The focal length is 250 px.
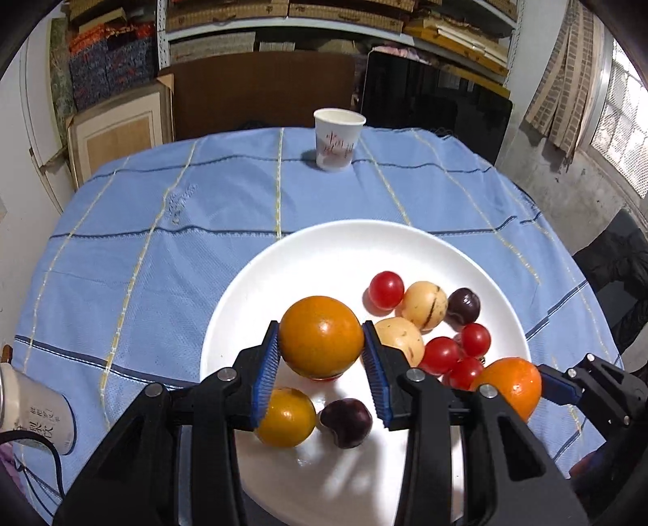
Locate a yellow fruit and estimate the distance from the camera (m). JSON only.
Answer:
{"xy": [286, 416], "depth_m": 0.115}

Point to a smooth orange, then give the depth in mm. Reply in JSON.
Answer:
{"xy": [321, 336], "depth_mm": 95}

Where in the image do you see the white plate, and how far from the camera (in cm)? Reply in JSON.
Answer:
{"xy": [324, 259], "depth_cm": 21.5}

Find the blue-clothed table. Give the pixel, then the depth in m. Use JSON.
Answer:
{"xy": [161, 242], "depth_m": 0.233}

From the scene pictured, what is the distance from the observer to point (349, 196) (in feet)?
1.040

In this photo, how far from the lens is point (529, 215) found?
346mm

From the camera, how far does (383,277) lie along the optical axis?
18.9 centimetres

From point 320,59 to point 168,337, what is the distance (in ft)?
3.876

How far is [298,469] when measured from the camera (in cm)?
11.8

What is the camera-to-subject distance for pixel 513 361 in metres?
0.097

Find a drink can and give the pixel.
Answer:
(36, 409)

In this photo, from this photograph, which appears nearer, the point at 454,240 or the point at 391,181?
the point at 454,240

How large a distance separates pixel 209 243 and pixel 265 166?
16.5 centimetres

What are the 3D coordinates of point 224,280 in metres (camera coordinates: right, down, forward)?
(-0.087, 0.012, 0.214)

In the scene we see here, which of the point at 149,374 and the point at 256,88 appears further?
the point at 256,88

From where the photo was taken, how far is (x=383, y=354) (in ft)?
0.295

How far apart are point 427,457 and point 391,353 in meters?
0.049

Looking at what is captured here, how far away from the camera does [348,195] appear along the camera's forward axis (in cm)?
31.8

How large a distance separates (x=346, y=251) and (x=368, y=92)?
1052mm

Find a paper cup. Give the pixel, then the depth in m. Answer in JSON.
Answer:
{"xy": [339, 139], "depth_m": 0.304}

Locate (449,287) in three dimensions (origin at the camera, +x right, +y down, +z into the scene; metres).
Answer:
(0.124, 0.019, 0.216)

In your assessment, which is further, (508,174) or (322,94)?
(508,174)

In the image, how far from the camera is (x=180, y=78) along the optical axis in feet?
2.378
